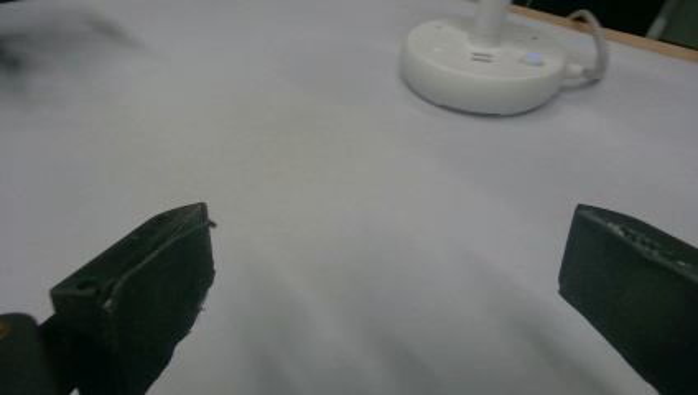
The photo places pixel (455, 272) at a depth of 157 millimetres.
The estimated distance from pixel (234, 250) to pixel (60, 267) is 77 millimetres.
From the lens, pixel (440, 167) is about 207 millimetres away.
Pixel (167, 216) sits 80 millimetres from the camera.
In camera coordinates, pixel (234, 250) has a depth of 165 millimetres.
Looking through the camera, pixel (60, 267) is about 158 millimetres away.
